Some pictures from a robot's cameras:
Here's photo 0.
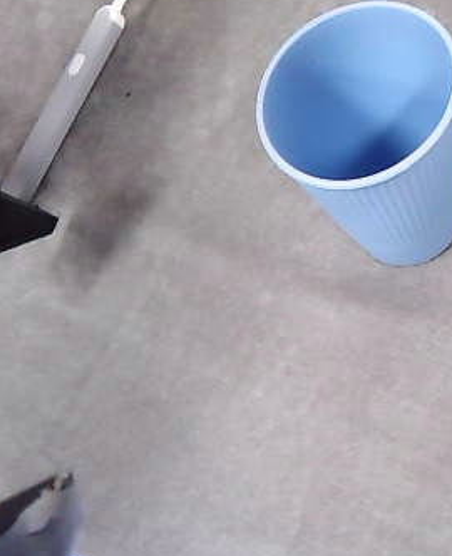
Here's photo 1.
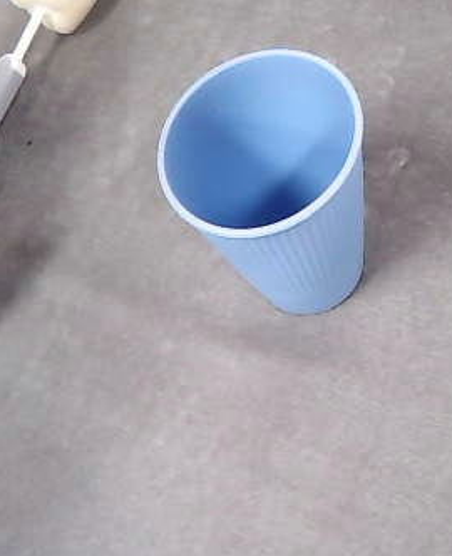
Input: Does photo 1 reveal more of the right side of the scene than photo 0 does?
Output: yes
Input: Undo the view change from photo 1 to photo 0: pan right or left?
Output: right
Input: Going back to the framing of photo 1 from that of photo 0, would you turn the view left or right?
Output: right
